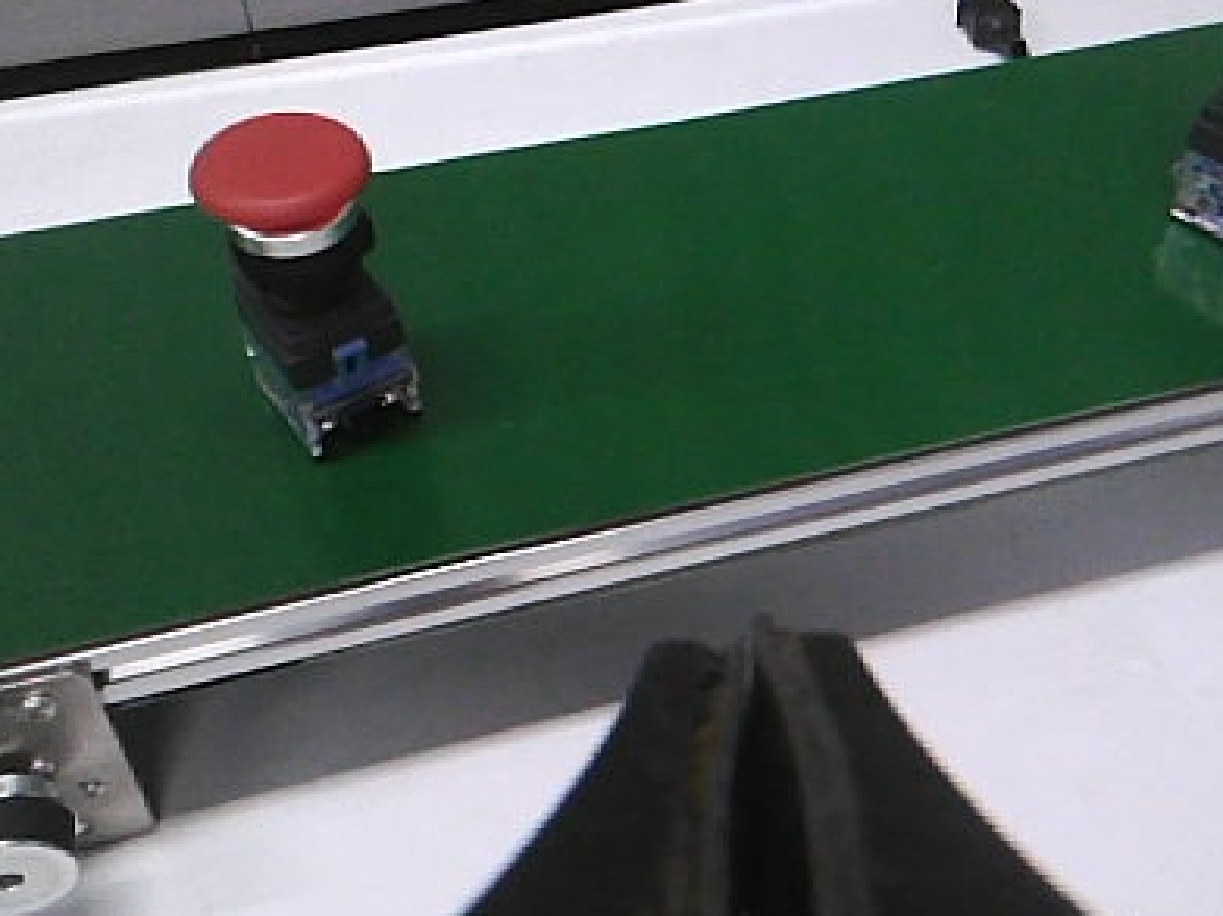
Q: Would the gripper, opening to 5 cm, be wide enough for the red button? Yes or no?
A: Yes.
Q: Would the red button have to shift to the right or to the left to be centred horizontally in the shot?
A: right
